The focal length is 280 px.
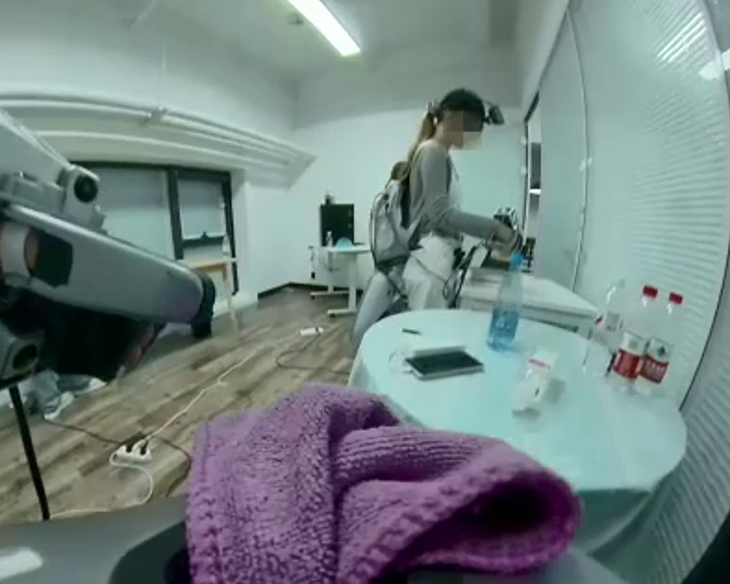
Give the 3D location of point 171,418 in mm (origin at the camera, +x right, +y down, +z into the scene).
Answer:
(-1125, 732, 1287)

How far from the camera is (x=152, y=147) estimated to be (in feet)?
7.309

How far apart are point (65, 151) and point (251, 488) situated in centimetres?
304.1

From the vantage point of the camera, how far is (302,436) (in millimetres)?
75

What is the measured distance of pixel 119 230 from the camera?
2.247 m

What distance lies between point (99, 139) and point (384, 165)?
3305mm

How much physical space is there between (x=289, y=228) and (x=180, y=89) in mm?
2562

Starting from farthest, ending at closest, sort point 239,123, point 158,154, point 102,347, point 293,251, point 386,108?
point 293,251 → point 386,108 → point 239,123 → point 158,154 → point 102,347

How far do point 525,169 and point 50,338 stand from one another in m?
4.073

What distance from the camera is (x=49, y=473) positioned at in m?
0.639

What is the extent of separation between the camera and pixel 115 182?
7.112ft

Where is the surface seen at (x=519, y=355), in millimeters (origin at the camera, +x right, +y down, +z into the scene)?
(397, 147, 687)

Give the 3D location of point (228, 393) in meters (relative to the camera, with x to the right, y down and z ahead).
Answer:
(-0.893, 0.672, 1.632)

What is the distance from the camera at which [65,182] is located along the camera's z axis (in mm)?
107

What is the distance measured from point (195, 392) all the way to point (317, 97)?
4.371 m

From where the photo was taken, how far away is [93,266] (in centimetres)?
7.9

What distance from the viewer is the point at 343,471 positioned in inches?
2.63

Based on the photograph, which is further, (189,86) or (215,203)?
(215,203)

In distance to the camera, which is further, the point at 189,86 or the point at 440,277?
the point at 189,86

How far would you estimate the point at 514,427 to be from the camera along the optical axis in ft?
1.343

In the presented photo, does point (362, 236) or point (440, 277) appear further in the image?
point (362, 236)

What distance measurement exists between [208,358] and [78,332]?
2.360 m

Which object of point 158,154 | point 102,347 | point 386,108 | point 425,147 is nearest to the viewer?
point 102,347
